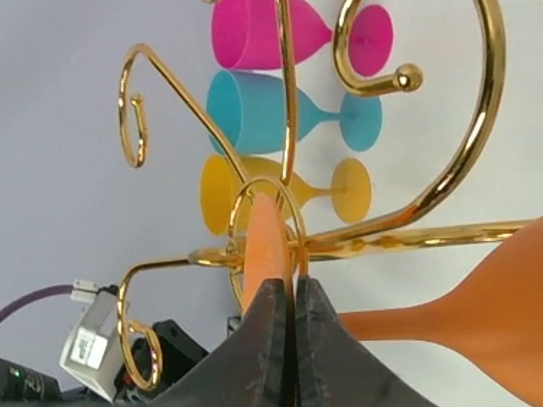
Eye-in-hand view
The spot at column 179, row 46 or the spot at column 353, row 260, farther from camera?
Answer: spot at column 179, row 46
The spot at column 431, row 221 or the spot at column 142, row 370, farther from camera?
Answer: spot at column 431, row 221
The spot at column 425, row 257 or the spot at column 237, row 368, farther from camera?
Answer: spot at column 425, row 257
